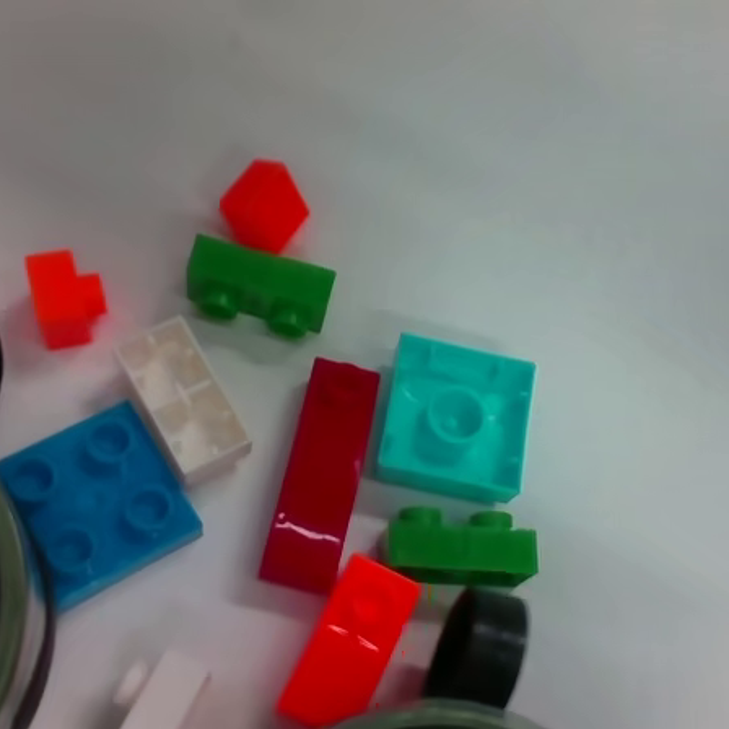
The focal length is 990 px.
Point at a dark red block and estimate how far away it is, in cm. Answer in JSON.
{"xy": [319, 472], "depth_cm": 20.7}
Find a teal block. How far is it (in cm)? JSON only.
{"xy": [458, 417], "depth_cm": 21.8}
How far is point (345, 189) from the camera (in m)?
0.24
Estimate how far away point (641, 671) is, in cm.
21.6
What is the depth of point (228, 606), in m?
0.20
